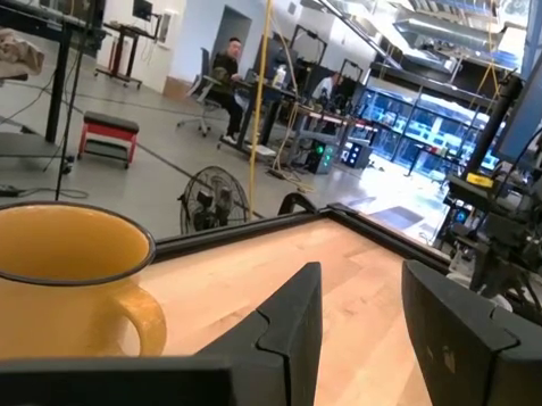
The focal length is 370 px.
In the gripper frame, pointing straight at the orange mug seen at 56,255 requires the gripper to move down.
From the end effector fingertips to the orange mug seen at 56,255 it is 266 mm.
